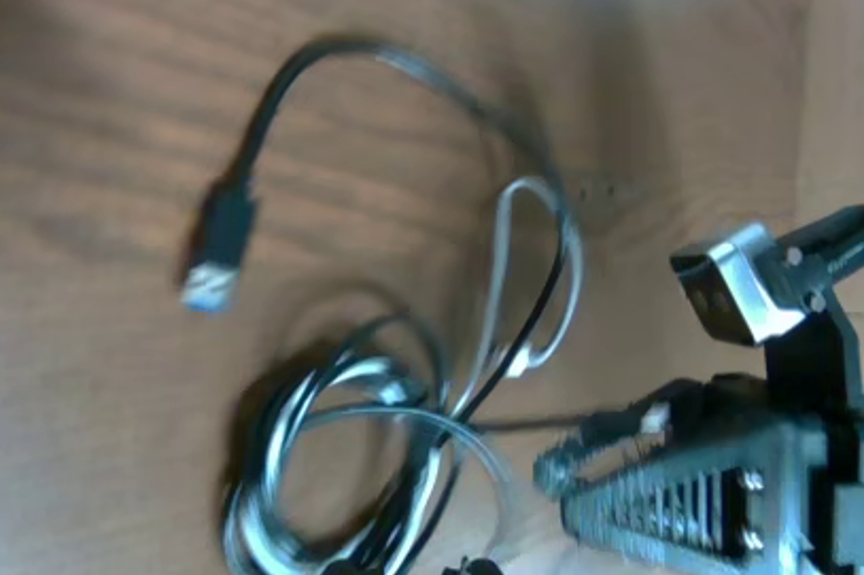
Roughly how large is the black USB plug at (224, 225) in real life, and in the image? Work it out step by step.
Real span ≈ 4.6 cm
Endpoints: (200, 311), (238, 178)
Span in pixels = √((238 - 200)² + (311 - 178)²) = 138 px
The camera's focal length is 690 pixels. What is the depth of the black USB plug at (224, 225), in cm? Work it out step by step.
Depth = focal length · real span / span in pixels = 690 · 4.6 / 138 = 23.0 cm
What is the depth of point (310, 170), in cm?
25.8
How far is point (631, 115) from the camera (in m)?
0.463
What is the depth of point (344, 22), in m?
0.265
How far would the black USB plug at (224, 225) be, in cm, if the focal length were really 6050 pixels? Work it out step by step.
Depth = focal length · real span / span in pixels = 6050 · 4.6 / 138 = 201.7 cm
